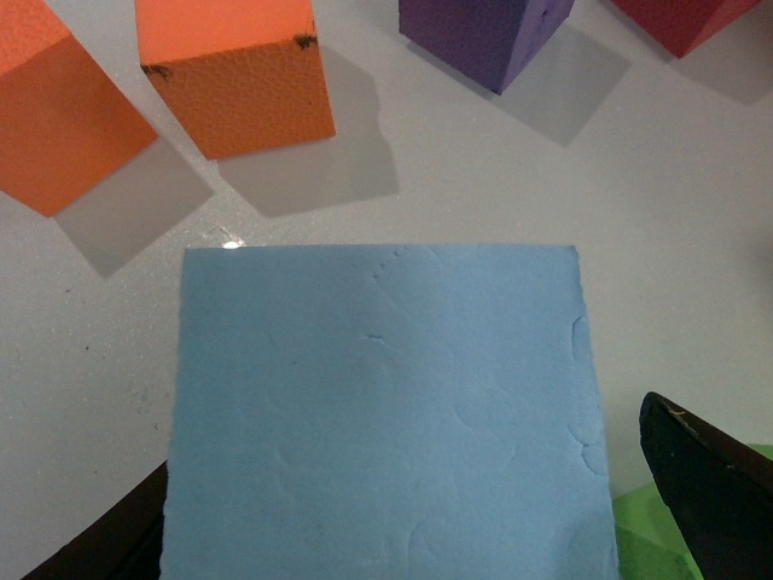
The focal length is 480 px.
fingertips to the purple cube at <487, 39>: 17 centimetres.
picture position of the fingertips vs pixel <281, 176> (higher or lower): Lower.
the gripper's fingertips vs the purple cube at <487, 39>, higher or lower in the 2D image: Lower.
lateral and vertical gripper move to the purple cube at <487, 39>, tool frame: 3 centimetres to the right, 6 centimetres up.
